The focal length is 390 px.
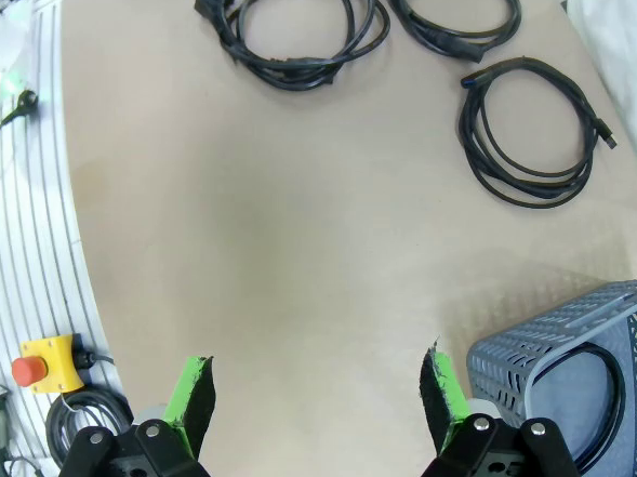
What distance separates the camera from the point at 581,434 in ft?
1.017

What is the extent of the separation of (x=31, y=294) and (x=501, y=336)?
0.598m

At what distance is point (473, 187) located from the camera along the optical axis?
335mm

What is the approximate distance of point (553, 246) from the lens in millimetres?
331

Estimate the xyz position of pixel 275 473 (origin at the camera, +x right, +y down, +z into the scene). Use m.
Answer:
(-0.040, 0.212, 0.308)

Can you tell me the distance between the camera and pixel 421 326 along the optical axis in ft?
1.059

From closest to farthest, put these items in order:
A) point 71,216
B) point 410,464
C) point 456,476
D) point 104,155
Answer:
point 456,476 < point 410,464 < point 104,155 < point 71,216

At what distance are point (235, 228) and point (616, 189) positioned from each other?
0.402 m

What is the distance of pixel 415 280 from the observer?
0.326 metres

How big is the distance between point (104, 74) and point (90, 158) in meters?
0.095

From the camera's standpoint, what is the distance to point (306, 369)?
318mm

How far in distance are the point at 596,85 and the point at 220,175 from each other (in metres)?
0.431

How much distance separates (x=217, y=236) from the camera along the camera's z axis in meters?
0.328

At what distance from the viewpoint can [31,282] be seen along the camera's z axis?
46.0cm

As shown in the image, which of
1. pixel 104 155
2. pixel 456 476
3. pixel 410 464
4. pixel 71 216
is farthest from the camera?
pixel 71 216

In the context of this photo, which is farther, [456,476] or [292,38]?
[292,38]

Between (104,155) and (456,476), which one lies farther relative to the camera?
(104,155)

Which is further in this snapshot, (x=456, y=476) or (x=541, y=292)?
(x=541, y=292)

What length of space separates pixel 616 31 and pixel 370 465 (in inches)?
21.07

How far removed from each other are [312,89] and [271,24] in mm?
88

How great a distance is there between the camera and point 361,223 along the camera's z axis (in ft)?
1.085

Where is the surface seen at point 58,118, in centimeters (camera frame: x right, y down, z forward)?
(-39.5, -18.7, 48.3)

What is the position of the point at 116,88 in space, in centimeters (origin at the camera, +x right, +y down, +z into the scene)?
(-20.6, -15.5, 34.2)
